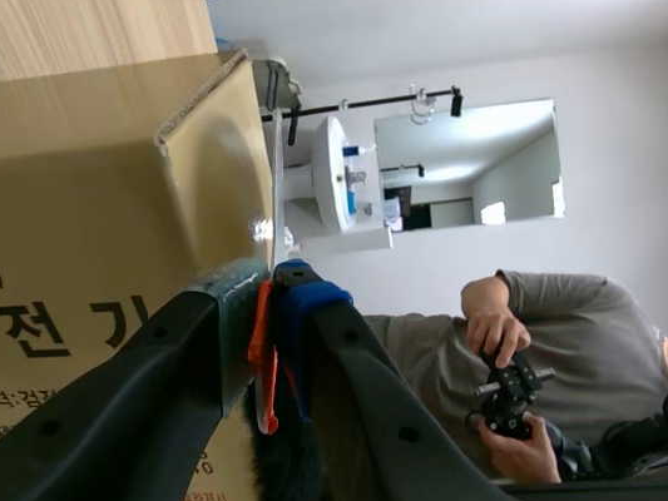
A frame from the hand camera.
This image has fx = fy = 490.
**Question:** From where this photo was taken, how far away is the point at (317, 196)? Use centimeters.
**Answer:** 223.8

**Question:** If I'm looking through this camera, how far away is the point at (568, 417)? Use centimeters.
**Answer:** 90.9

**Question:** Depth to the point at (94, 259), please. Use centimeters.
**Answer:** 11.8

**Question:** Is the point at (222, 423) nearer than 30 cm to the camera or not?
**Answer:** Yes.

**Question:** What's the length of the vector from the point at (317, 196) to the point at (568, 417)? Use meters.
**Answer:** 1.528

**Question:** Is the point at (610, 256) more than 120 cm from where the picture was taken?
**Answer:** Yes.

